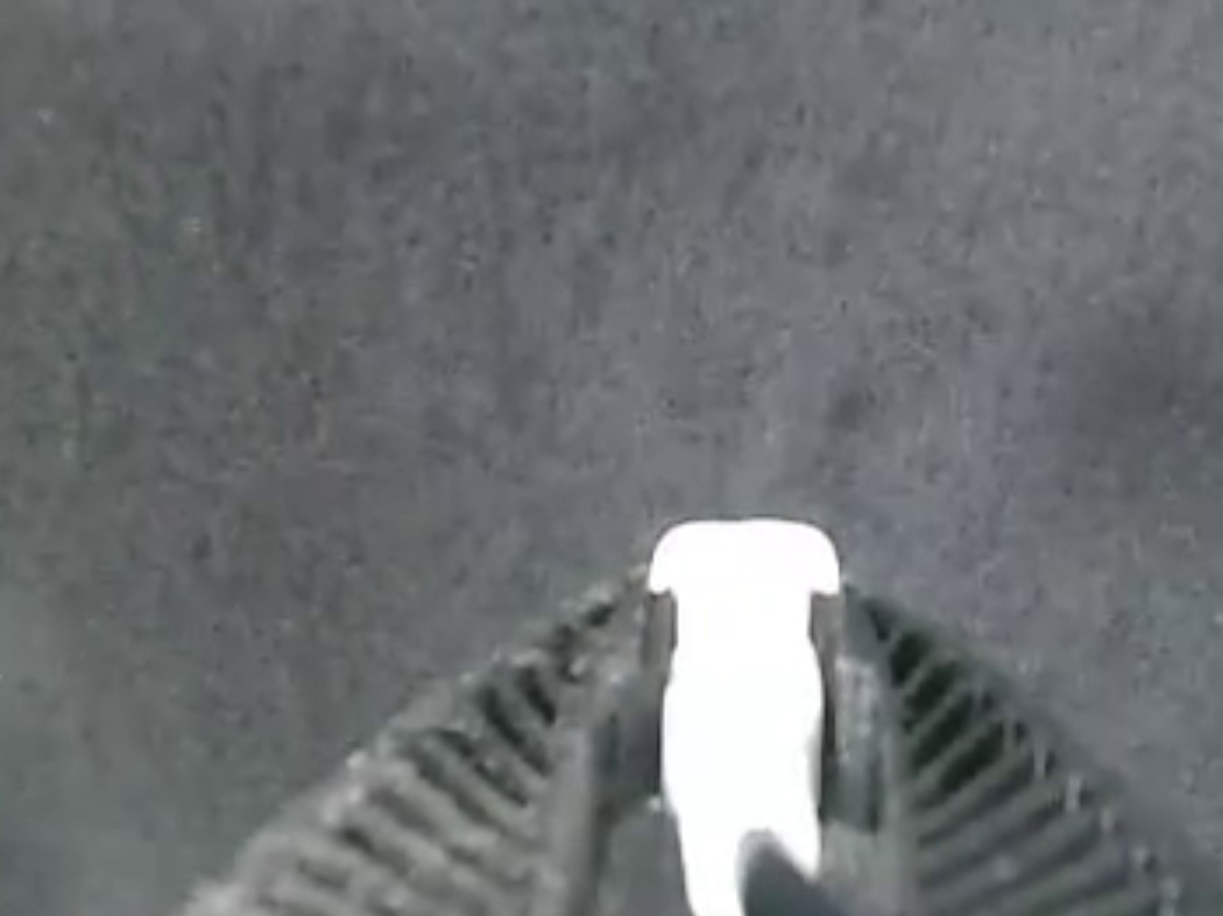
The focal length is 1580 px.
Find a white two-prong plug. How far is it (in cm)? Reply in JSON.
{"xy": [749, 728], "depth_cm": 11.7}
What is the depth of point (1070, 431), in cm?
18.2
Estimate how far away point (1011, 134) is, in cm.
17.6
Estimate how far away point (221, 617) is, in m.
0.19
